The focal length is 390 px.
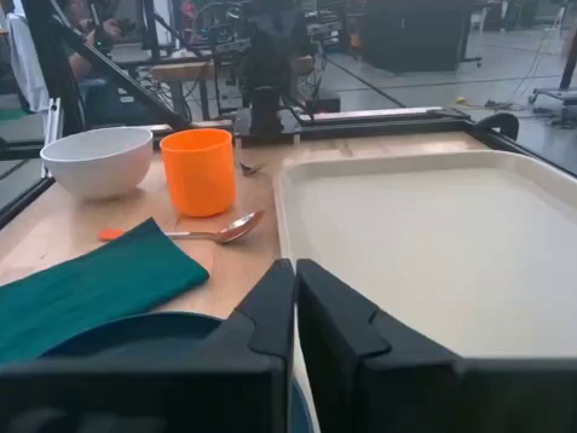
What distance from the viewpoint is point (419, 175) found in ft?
1.863

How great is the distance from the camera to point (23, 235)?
45.3cm

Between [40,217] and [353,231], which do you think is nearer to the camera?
[353,231]

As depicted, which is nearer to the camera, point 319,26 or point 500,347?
point 500,347

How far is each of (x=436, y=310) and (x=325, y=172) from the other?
0.291 m

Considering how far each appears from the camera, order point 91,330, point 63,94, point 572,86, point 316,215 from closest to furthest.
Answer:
point 91,330 < point 316,215 < point 63,94 < point 572,86

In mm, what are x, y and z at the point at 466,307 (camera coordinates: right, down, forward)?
(144, 74, 327)

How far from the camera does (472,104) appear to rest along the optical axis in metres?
4.019

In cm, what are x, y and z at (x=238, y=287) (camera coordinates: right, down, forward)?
(-4.6, 6.5, 35.8)

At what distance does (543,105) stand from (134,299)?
14.980 ft

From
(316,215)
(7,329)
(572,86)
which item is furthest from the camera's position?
(572,86)

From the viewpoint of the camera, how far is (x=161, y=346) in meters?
0.270

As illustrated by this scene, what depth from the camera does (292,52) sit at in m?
0.526

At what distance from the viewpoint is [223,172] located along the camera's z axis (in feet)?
1.503

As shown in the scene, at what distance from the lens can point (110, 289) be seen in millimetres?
348

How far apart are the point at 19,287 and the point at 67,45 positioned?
48.7 centimetres

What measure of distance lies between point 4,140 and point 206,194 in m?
0.562

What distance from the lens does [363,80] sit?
4.876 meters

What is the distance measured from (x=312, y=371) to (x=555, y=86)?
5227 millimetres

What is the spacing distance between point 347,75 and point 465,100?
1553 millimetres

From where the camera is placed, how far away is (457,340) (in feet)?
0.972

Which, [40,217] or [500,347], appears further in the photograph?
[40,217]

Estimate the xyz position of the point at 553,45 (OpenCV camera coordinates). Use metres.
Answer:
(3.021, -1.962, 4.630)
